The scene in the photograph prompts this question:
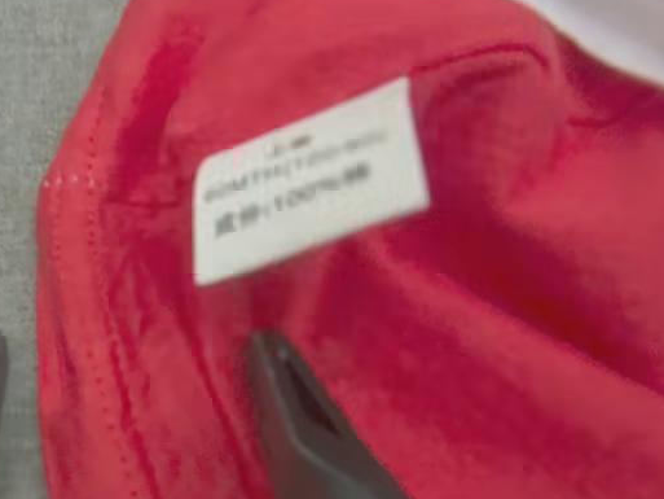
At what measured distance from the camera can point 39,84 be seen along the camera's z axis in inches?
4.94

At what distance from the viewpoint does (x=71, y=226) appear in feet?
0.334

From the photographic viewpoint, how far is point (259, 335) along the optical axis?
0.322ft

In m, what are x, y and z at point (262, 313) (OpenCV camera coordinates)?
(-0.011, 0.010, 0.104)

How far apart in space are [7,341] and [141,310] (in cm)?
2.4

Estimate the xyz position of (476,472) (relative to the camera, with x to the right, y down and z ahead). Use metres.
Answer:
(0.020, 0.033, 0.100)

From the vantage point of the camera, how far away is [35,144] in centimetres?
11.7

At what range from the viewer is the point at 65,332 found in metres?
0.095

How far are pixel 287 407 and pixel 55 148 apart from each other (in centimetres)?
7.1

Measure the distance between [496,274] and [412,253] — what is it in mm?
13

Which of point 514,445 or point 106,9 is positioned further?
point 106,9

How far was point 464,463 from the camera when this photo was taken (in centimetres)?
10.0

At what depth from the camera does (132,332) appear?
0.321 ft

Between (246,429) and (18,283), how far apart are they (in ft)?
0.153

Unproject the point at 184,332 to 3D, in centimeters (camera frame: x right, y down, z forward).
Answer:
(-2.3, 1.3, 10.0)

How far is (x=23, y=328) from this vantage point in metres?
0.099

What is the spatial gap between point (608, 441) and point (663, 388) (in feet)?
0.046

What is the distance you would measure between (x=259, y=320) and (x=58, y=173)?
44mm

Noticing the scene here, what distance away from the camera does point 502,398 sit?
10.1 centimetres
